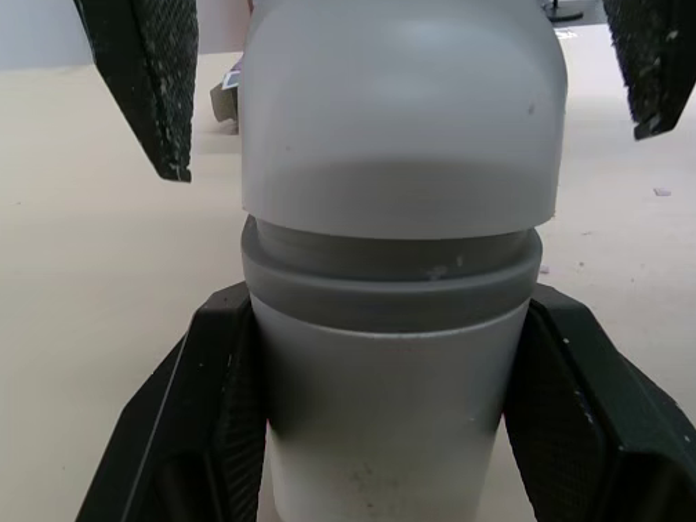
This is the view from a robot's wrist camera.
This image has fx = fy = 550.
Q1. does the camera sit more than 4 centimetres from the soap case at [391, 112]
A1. Yes

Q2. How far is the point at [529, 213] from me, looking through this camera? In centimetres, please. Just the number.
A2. 6.4

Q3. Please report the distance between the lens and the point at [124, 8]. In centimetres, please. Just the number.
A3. 6.6

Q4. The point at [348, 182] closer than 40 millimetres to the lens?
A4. No

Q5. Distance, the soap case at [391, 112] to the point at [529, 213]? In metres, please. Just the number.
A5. 0.021

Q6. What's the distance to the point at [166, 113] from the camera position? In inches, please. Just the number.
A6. 2.9

